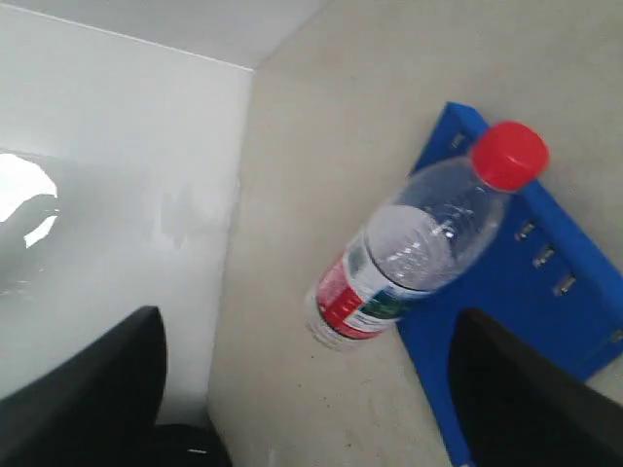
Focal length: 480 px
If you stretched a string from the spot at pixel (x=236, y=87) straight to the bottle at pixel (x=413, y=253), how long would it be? 81.5 cm
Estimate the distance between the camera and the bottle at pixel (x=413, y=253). 27.7 cm
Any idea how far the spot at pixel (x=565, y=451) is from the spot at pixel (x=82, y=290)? 91.8 cm
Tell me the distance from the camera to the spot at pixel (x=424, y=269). 27.8 cm
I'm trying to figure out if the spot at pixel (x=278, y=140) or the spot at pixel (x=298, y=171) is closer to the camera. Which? the spot at pixel (x=298, y=171)
